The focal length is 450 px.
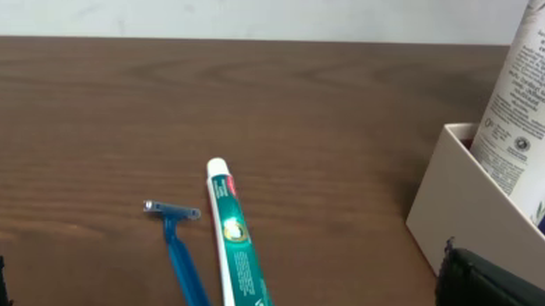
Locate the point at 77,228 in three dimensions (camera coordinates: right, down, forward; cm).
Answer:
(-13.9, 5.4, 31.2)

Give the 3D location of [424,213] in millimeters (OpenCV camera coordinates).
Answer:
(104, 41, 336)

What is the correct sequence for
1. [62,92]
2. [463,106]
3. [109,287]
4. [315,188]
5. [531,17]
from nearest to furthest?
1. [531,17]
2. [109,287]
3. [315,188]
4. [62,92]
5. [463,106]

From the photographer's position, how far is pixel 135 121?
1.390 ft

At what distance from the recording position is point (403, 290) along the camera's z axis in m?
0.32

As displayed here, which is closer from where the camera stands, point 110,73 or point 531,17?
point 531,17

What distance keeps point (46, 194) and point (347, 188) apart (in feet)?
0.79

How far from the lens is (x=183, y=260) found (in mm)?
302

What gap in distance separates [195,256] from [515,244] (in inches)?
7.31

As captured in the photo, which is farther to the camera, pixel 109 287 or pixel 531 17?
pixel 109 287

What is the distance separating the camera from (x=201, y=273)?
299 mm

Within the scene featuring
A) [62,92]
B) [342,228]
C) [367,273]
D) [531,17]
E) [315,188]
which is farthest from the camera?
[62,92]

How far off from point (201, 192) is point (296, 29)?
33.1cm

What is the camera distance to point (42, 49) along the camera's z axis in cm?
51.7

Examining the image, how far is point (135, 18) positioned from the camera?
0.56 metres

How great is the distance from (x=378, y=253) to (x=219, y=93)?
238 mm

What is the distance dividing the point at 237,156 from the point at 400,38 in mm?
361

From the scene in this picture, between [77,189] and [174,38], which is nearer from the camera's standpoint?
[77,189]

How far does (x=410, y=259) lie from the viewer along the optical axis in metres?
0.34

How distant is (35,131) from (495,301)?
15.89 inches

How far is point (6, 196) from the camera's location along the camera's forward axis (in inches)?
12.73

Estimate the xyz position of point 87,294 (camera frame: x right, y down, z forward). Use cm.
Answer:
(-11.4, 8.7, 27.3)

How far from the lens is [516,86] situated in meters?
0.26
